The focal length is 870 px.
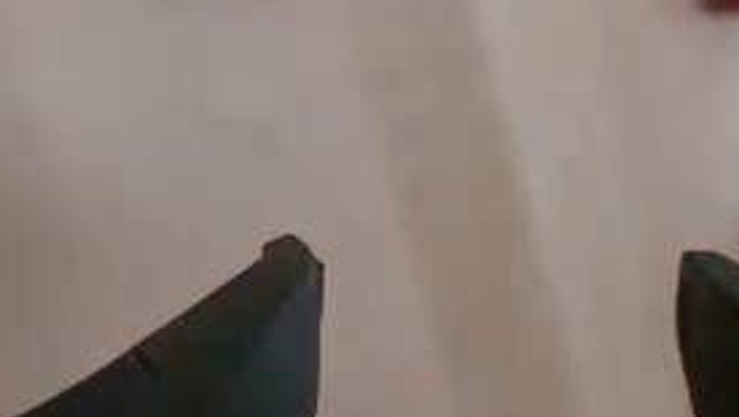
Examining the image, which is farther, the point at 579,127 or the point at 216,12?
the point at 579,127

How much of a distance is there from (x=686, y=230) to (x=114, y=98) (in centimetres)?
21.5

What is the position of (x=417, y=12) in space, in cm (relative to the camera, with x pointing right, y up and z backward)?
(1.6, 6.2, -27.3)

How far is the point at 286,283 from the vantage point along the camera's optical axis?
0.09m

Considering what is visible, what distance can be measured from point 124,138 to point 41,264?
3.8 centimetres

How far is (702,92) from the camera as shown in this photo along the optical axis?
1.090ft

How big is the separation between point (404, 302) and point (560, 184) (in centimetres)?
7.2

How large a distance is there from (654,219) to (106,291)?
0.20m

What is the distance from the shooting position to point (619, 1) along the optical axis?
1.020 ft

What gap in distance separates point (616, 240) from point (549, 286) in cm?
3.4

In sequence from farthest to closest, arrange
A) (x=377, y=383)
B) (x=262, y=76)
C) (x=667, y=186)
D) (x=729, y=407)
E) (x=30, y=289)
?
(x=667, y=186) > (x=377, y=383) > (x=262, y=76) > (x=30, y=289) > (x=729, y=407)

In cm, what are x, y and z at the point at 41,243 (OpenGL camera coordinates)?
(-8.2, -0.8, -22.7)

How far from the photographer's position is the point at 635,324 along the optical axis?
1.046 ft

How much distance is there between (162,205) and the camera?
240 millimetres

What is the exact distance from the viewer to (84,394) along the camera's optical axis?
7.0 centimetres

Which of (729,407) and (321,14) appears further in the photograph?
(321,14)

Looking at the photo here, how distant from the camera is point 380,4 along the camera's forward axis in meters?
0.27

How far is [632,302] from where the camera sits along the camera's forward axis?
318mm

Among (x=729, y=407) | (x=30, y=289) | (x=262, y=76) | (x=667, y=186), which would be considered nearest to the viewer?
(x=729, y=407)

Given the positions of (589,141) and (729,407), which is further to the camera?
(589,141)

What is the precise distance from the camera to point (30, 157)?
0.23 meters

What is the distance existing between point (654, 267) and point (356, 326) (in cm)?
12.3

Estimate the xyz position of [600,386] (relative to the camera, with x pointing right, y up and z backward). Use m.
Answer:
(0.083, -0.063, -0.312)
